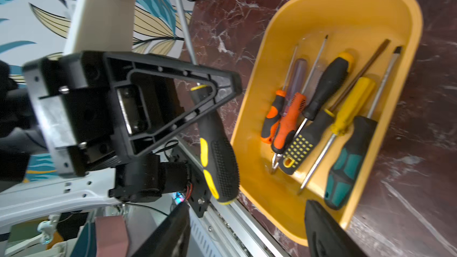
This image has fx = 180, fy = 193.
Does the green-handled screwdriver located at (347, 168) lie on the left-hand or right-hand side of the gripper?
right

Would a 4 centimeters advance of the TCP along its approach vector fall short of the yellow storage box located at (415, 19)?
Yes

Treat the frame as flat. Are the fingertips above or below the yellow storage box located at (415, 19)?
Below

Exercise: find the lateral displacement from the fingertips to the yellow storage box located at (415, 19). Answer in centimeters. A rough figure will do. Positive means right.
13

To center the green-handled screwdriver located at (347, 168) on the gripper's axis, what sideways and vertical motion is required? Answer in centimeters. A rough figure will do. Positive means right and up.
(11, -5)

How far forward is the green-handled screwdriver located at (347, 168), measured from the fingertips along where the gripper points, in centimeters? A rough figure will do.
8

